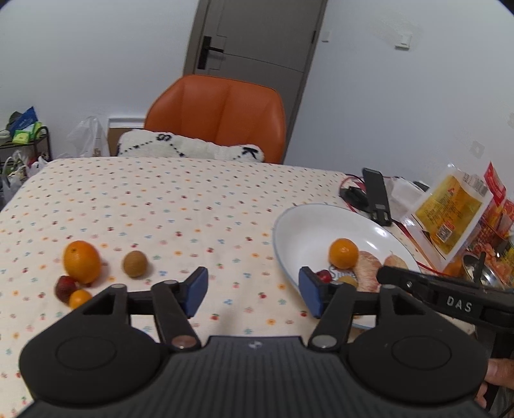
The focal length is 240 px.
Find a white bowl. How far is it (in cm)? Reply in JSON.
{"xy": [305, 230], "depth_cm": 31.2}
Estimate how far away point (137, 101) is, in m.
1.328
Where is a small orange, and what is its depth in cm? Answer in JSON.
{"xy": [343, 253], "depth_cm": 26.5}
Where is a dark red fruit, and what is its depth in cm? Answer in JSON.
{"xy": [65, 286], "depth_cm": 15.4}
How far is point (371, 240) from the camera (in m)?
0.322
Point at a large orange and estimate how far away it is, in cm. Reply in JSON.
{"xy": [81, 258], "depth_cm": 17.2}
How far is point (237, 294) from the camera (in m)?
0.226
